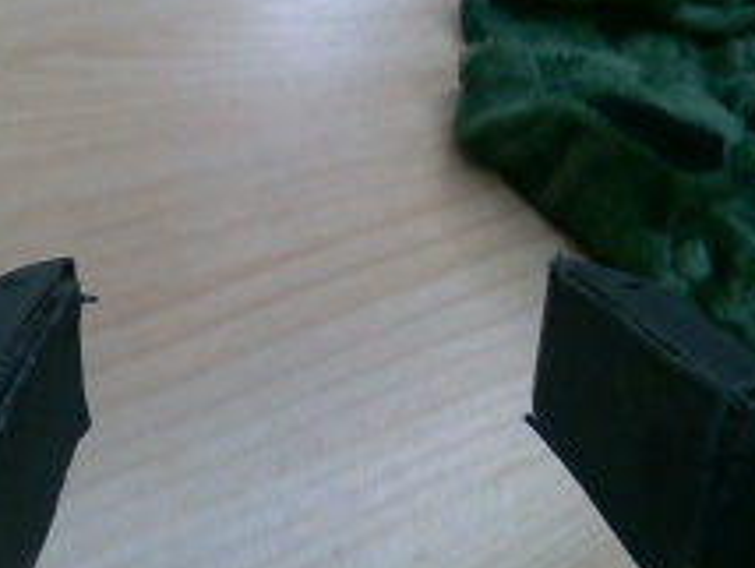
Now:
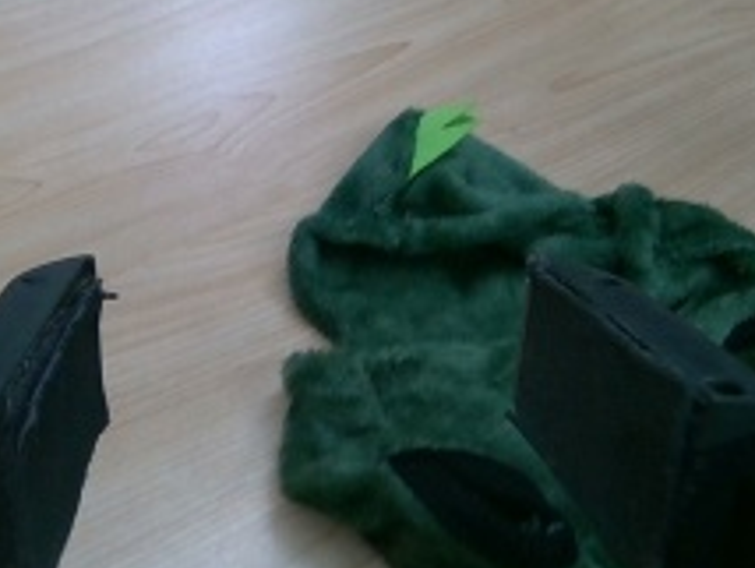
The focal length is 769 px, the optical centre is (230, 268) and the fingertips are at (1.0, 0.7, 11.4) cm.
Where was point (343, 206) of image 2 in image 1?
out of view
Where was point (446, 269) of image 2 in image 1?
[598, 28]
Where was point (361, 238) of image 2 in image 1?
out of view
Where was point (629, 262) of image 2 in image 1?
out of view
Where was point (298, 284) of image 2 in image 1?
[468, 16]
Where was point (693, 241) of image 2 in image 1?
out of view
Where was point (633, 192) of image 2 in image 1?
out of view
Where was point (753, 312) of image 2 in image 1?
out of view
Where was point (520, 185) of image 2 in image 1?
out of view
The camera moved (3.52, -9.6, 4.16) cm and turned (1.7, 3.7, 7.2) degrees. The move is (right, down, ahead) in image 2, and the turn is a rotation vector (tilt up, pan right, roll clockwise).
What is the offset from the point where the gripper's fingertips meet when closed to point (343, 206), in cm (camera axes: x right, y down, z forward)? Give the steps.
Match in image 1: out of view, so can't triangulate
Estimated depth ≈ 24.8 cm
Right of the camera = (x - centre x) * depth / focal length = (343 - 230) * 24.8 / 769 = 3.6 cm
Down from the camera = (y - centre y) * depth / focal length = (206 - 268) * 24.8 / 769 = -2.0 cm
Offset = (right, down, depth) - fingertips = (3.6, -2.0, 24.8) - (1.0, 0.7, 11.4) = (2.6, -2.7, 13.4) cm
Is that point where the fingertips would close? no
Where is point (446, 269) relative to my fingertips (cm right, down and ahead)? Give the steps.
Match in image 1: (598, 28)
Lens distortion: small
Without the rotation = (598, 28) rotated by (-1.7, -3.7, -7.2) degrees = (506, 19)
Parallax in y = 19 - 269 = -250 px
Pixels from centre = 19 - 268 = -249 px
Depth = (focal length * move down - pixels from centre * move ahead) / parallax = (769 * (-9.6) - (-249) * 4.16) / (-250) = (-7382.4 - (-1035.84)) / (-250) = -6346.56 / (-250) = 25.4 cm
Right of the camera = (x - centre x) * depth / focal length = (446 - 230) * 25.4 / 769 = 7.1 cm
Down from the camera = (y - centre y) * depth / focal length = (269 - 268) * 25.4 / 769 = 0.0 cm
Offset = (right, down, depth) - fingertips = (7.1, 0.0, 25.4) - (1.0, 0.7, 11.4) = (6.1, -0.7, 14.0) cm
Is that point where the fingertips would close? no
